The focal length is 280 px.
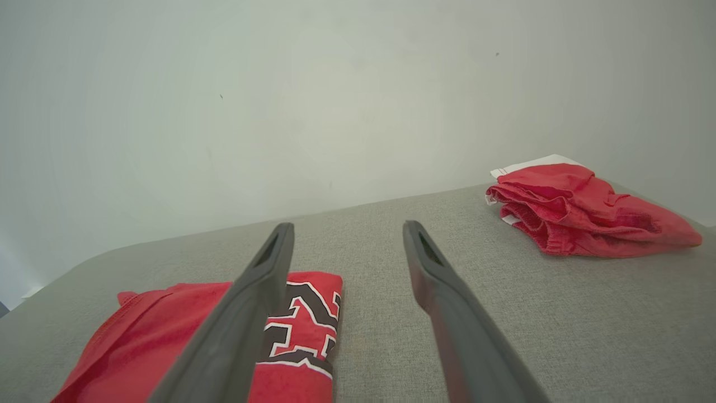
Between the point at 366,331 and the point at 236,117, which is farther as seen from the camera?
the point at 236,117

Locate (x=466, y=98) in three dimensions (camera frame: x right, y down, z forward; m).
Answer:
(0.223, -0.251, 0.555)

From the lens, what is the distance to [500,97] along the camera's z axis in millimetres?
548

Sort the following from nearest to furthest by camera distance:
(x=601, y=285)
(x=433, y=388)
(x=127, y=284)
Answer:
1. (x=433, y=388)
2. (x=601, y=285)
3. (x=127, y=284)

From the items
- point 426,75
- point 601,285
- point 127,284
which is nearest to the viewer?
point 601,285

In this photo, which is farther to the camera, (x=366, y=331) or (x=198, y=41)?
(x=198, y=41)

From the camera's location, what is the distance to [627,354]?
179mm

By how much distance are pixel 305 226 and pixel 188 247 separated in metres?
0.210

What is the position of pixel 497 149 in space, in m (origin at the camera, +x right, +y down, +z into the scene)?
(0.305, -0.156, 0.590)

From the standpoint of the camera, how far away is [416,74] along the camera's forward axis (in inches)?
21.49

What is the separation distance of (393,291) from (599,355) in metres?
0.161

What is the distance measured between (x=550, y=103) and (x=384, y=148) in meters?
0.346

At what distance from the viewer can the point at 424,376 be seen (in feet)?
0.638

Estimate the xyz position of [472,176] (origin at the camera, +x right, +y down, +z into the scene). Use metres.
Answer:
(0.262, -0.103, 0.619)

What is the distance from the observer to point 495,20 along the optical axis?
495mm

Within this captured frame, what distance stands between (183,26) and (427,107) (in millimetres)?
523

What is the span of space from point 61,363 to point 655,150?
3.397 feet

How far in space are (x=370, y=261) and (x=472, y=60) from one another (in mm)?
463

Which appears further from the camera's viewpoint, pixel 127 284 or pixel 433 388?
pixel 127 284

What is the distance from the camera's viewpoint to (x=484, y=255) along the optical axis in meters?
0.292

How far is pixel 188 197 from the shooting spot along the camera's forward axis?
2.334ft

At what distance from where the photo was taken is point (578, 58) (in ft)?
1.657

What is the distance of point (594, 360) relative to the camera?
18.1cm
